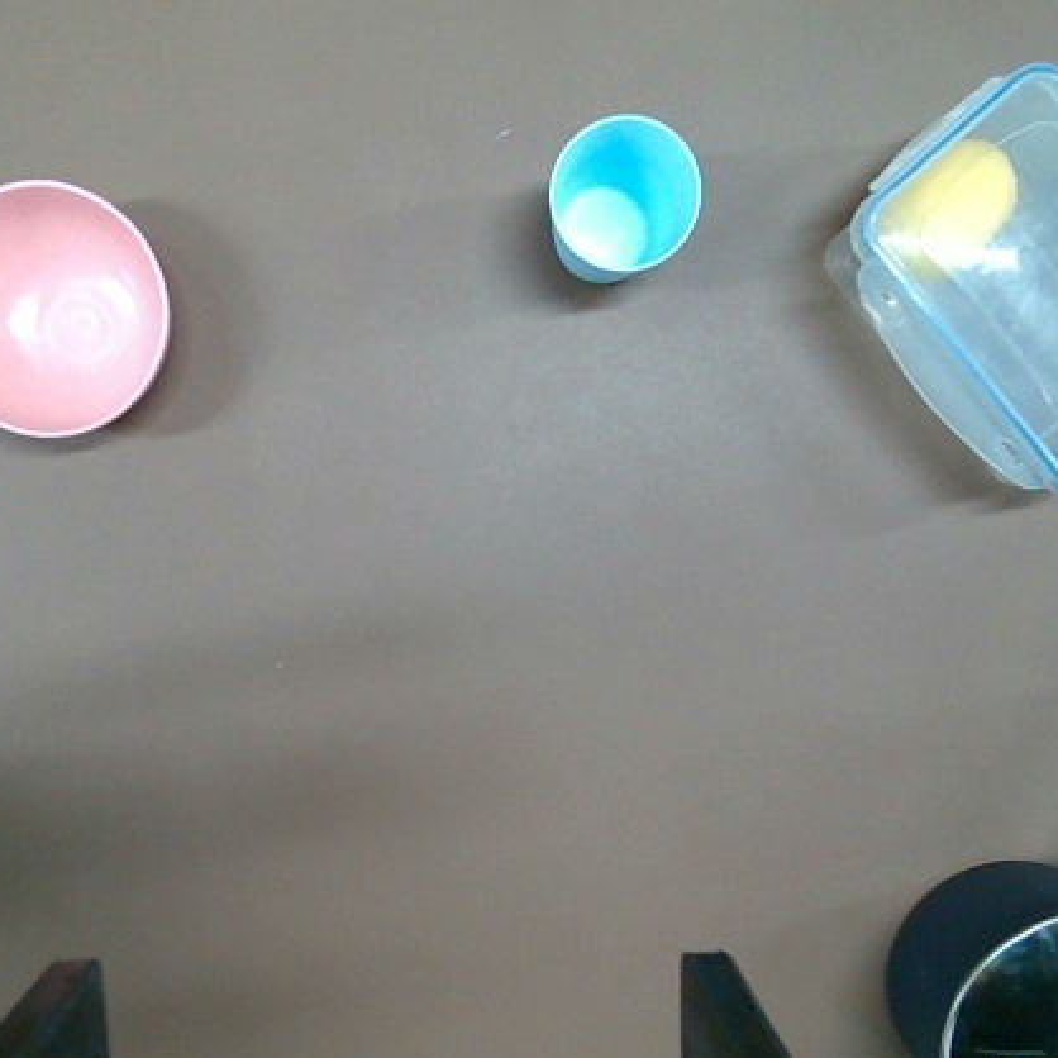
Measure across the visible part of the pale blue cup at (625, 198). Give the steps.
Real size ≈ 9.1 cm
Endpoints: (625, 115), (625, 277)
Apparent size = 277 − 115 = 162 px
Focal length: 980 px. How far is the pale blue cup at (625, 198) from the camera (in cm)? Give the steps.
Depth = focal length × real size / apparent size = 980 × 9.1 / 162 = 55.0 cm
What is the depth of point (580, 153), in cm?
51.5
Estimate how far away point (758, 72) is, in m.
0.555
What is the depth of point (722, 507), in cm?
59.0
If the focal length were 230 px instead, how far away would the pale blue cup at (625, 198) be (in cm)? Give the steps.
Depth = focal length × real size / apparent size = 230 × 9.1 / 162 = 12.9 cm
